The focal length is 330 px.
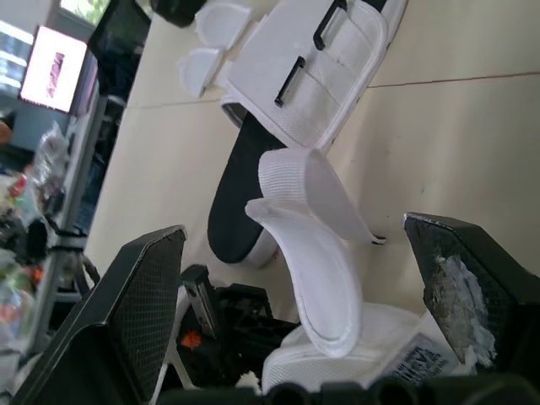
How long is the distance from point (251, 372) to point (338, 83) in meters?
0.197

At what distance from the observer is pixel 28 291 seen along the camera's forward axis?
1.159 meters

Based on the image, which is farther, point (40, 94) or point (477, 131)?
point (40, 94)

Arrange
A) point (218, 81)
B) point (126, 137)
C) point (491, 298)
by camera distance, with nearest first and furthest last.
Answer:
point (491, 298) → point (218, 81) → point (126, 137)

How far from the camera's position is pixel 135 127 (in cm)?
61.0

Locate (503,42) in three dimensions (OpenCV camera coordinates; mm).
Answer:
(124, -86, 174)

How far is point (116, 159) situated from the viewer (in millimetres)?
654

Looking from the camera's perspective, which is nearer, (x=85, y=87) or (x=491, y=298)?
(x=491, y=298)

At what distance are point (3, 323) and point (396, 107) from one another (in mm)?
1429

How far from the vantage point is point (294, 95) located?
0.218 m

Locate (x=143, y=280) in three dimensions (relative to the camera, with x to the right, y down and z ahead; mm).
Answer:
(-28, 16, 71)

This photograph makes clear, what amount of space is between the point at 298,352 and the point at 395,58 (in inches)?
7.71

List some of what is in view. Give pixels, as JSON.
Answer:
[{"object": "loose white strap", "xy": [308, 254]}]

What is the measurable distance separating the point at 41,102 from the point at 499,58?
1.539 m

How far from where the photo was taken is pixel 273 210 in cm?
13.9

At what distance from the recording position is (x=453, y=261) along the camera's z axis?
0.076 metres

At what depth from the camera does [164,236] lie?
88 mm

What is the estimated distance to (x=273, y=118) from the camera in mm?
222
